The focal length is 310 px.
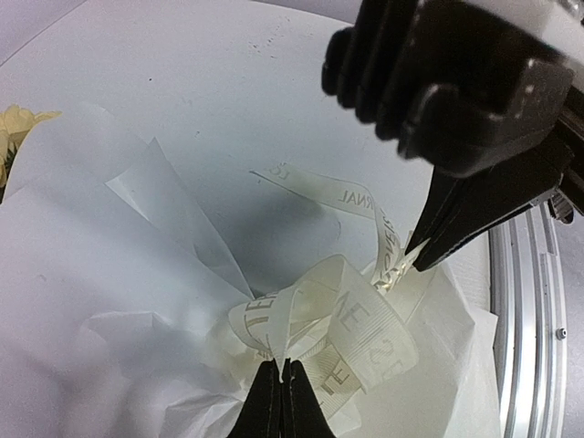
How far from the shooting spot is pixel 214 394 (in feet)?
0.402

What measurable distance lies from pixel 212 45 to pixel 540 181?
0.386 meters

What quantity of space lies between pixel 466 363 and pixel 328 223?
14.7 centimetres

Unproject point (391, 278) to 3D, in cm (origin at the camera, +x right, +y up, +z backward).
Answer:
(4.7, -2.8, -12.7)

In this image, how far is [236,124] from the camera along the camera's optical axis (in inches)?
11.13

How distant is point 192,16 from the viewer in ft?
1.288

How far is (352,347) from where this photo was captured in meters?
0.093

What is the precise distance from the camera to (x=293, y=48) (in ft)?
1.197

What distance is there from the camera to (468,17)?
0.026 meters

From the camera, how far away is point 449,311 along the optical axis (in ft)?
0.433

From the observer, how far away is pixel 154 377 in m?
0.113

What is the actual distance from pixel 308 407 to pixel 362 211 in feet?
0.656

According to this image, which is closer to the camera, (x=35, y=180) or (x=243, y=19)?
(x=35, y=180)

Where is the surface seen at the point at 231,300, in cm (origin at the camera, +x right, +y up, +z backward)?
(-2.5, -4.2, -14.3)

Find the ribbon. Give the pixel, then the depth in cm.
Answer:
(358, 321), 9.6 cm

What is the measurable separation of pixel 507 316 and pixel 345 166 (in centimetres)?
19.6

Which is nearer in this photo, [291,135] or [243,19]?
[291,135]

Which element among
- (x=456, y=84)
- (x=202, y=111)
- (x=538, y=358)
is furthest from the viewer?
(x=202, y=111)
